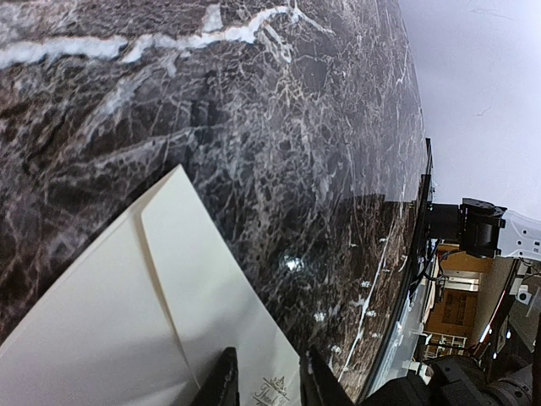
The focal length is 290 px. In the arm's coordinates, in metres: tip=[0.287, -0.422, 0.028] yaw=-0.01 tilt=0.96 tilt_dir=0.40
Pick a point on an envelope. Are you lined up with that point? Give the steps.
Envelope: pixel (133, 326)
Where the gripper would land, going straight down: (245, 347)
Error right in the image ≈ -0.042 m
Error up in the image ≈ 0.026 m
Image right, in the arm's axes = (cos(yaw), sin(yaw)) = (cos(-0.01), sin(-0.01)) = (1.000, -0.010)
Image up, in the arm's axes = (-sin(yaw), cos(yaw)) = (0.010, 1.000)
Move = error right × image right + error up × image up = -0.042 × (1.000, -0.010) + 0.026 × (0.010, 1.000) = (-0.042, 0.026) m
Goal = tip + move = (0.287, -0.422) + (-0.042, 0.026) = (0.245, -0.396) m
Distance to move = √((-0.042)² + 0.026²) = 0.049 m
Lined up (within 0.02 m)? 0.049 ≥ 0.02, so no
